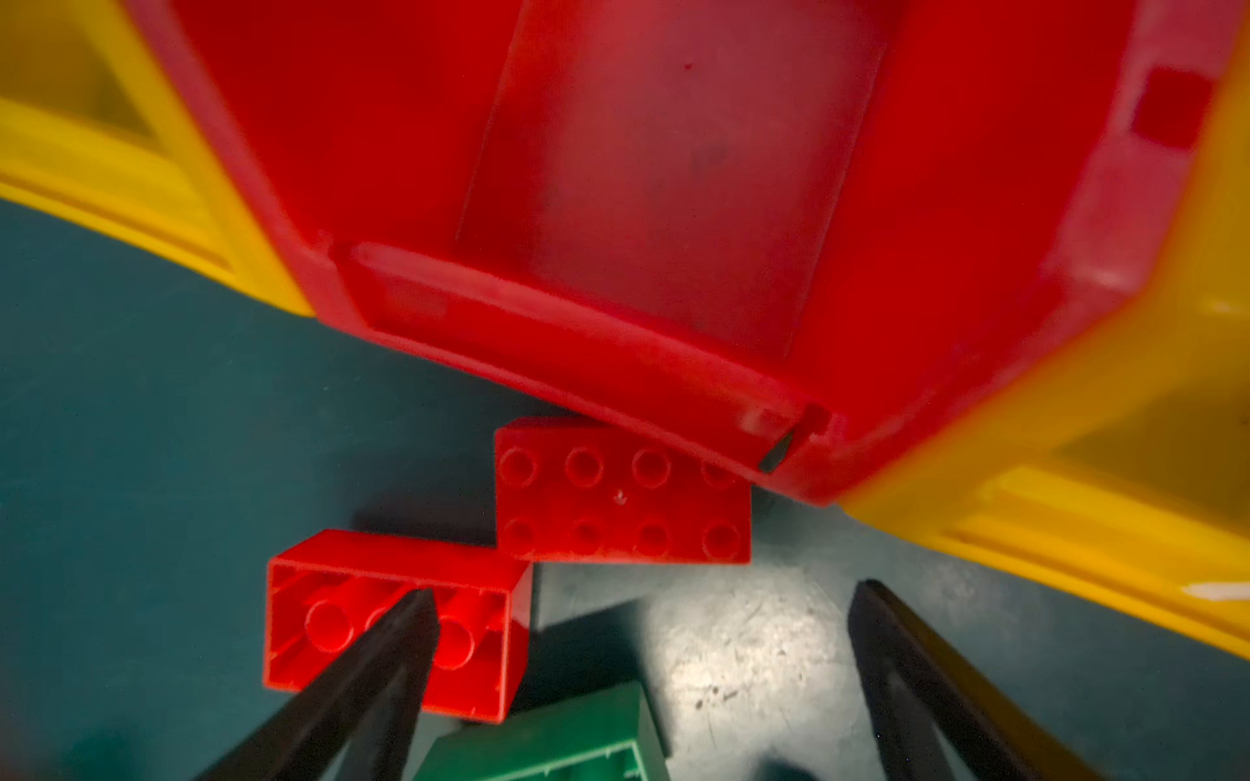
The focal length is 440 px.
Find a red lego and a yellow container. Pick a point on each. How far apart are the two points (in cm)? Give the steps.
Red lego: at (596, 494), depth ≈ 10.7 cm
Yellow container: at (1100, 527), depth ≈ 7.4 cm
Offset across the image ≈ 8.8 cm
Depth offset = 10.7 - 7.4 = 3.3 cm
Total distance = √(offset across the image² + depth offset²) = √(8.8² + 3.3²) = 9.4 cm
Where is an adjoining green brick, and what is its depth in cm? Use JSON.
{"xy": [588, 739], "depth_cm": 11.0}
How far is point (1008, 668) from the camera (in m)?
0.123
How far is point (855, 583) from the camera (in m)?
0.125
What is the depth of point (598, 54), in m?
0.122
